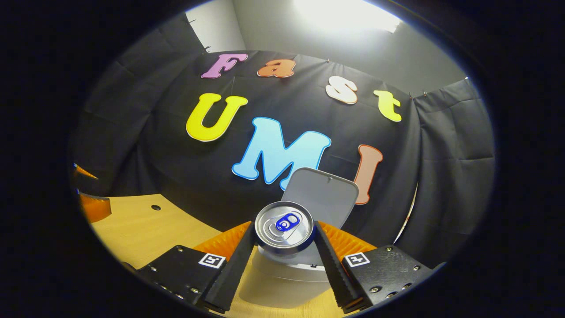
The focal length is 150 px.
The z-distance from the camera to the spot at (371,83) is 659 millimetres.
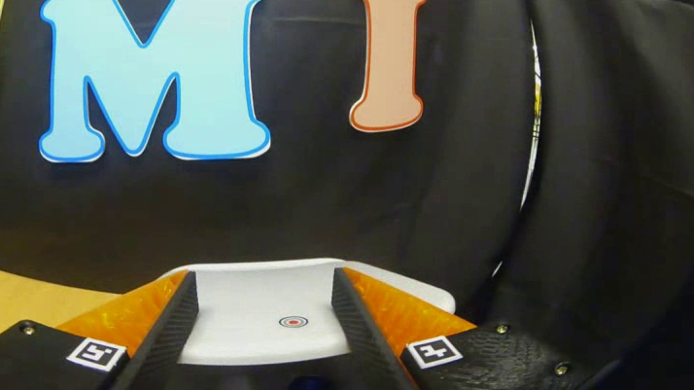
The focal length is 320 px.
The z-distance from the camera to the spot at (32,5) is 178 millimetres.
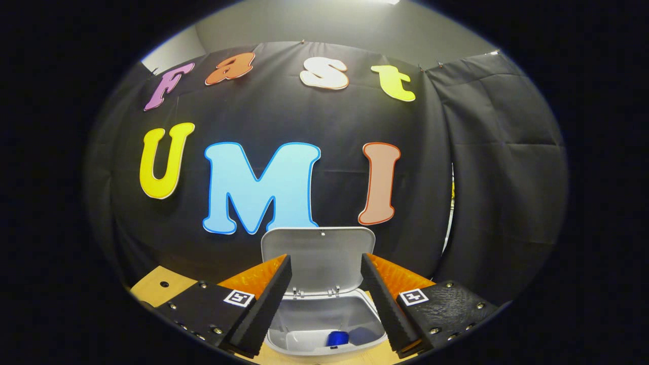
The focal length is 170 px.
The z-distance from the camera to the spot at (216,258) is 383 millimetres.
